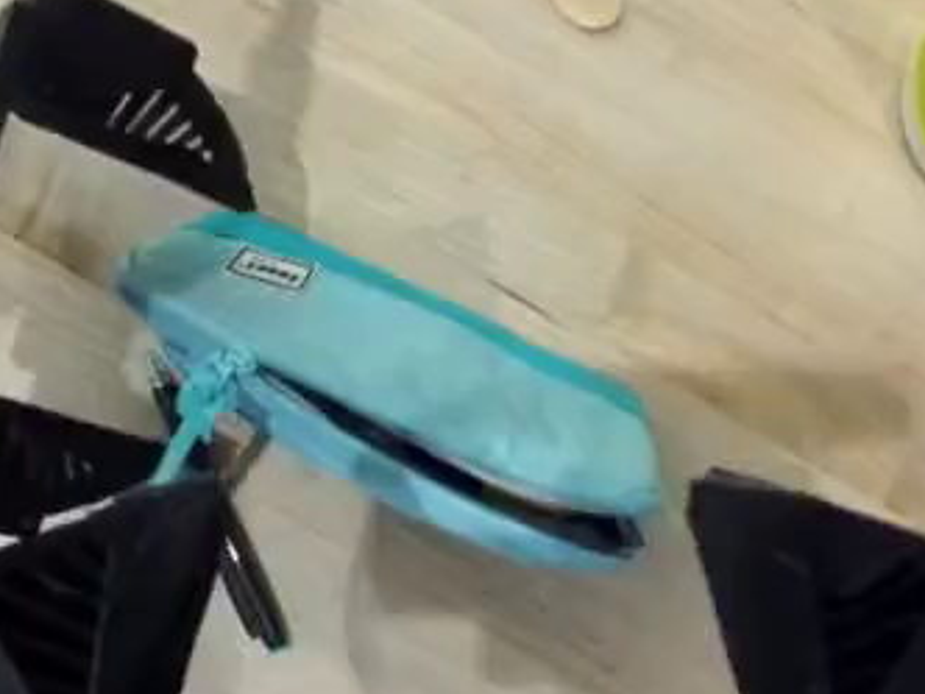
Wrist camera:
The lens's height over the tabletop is 453 millimeters.
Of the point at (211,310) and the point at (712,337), the point at (211,310) is higher.
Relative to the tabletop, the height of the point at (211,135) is 94 millimeters.
